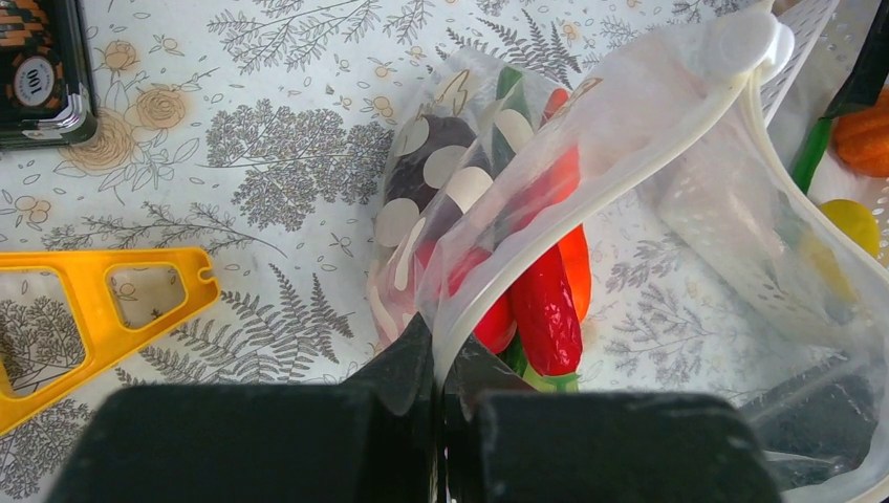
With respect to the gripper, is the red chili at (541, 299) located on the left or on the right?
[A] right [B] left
A
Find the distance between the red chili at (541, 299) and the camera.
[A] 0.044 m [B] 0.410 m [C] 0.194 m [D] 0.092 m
C
